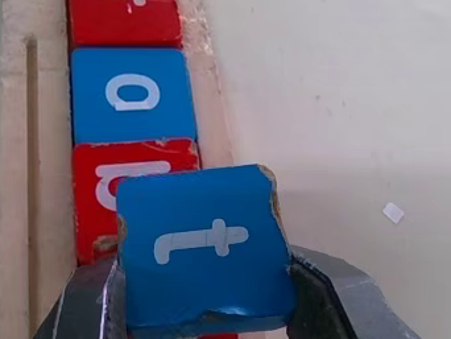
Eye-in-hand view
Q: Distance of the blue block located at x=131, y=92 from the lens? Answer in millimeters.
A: approx. 139 mm
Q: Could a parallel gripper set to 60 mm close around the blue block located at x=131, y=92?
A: yes
